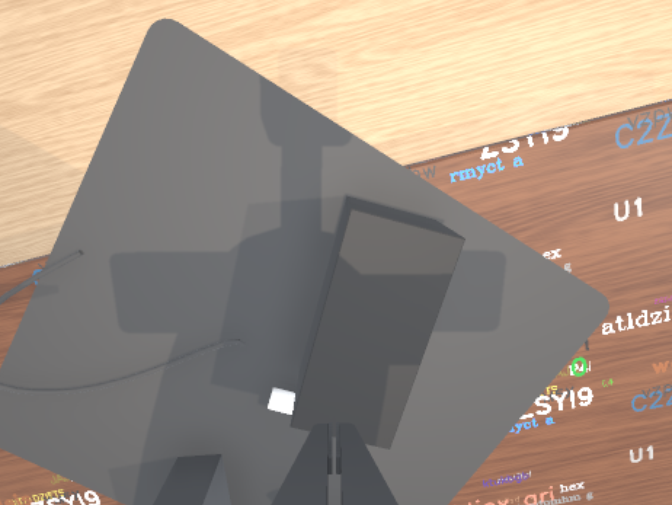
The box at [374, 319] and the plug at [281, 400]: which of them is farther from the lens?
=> plug
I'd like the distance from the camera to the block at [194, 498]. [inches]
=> 12.3
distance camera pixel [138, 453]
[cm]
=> 35.9
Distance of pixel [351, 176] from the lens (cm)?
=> 29.7
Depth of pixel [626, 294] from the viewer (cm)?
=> 32.3
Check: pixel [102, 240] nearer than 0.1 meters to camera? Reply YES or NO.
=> NO
